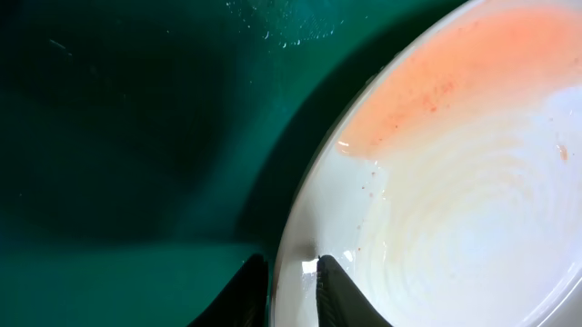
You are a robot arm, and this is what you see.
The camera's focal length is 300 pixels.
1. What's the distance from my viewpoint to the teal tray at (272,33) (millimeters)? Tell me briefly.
Looks like 79 millimetres.
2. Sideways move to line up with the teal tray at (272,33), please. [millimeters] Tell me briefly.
It's 4 millimetres left.
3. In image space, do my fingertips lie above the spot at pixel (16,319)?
Yes.
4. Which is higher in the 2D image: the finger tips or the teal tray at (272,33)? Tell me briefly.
In the 2D image, the teal tray at (272,33) appears higher than the finger tips.
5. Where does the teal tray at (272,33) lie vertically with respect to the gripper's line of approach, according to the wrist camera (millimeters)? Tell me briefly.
Go 69 millimetres up.
